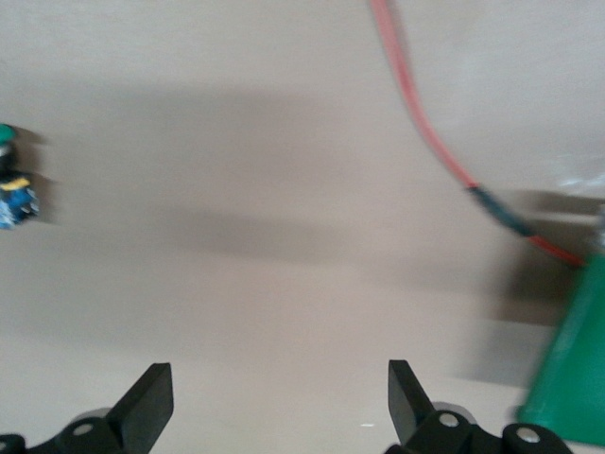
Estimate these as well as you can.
**How far above or below the gripper's pointing line does the green-capped button near [12, 190] sit in the in-hand camera?
(1) up by 8 centimetres (2) down by 8 centimetres**
(1) up by 8 centimetres

**Looking at the image, does the green-capped button near [12, 190] sit to the right of the end effector?
(1) Yes (2) No**
(2) No

**Measured only along the gripper's pointing direction, how far away from the fingertips is the green-capped button near [12, 190]?
(1) 13 centimetres (2) 6 centimetres**
(1) 13 centimetres

